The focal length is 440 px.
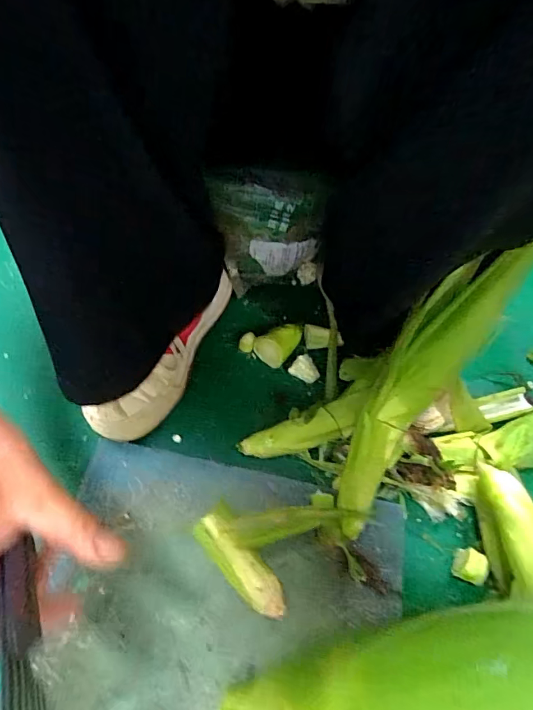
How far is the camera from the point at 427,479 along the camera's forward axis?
430 millimetres

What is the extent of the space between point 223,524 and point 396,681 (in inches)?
6.93

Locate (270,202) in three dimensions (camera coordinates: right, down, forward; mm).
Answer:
(0, -149, 483)

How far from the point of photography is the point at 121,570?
35.5cm

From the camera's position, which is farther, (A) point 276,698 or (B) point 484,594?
(B) point 484,594

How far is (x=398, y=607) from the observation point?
371 mm

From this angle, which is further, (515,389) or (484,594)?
(515,389)

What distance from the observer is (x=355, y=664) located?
227 mm

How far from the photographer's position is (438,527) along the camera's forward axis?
0.442 m

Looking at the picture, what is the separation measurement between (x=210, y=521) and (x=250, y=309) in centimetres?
27.7

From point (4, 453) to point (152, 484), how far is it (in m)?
0.222

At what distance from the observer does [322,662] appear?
0.237 meters

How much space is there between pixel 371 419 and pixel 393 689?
224 millimetres

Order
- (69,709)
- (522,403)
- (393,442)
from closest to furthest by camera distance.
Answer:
(69,709)
(393,442)
(522,403)

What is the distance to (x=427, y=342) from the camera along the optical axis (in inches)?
15.33

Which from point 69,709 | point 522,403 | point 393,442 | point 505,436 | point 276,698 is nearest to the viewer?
point 276,698

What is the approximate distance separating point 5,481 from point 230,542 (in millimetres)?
204

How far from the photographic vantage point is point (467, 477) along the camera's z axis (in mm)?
440

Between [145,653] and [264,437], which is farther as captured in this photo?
[264,437]

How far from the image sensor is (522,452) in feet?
1.476

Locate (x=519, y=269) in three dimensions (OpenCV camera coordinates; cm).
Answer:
(18.9, -5.8, 36.5)

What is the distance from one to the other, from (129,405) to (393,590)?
0.982ft

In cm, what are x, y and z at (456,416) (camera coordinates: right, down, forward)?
(19.0, 7.0, 46.1)
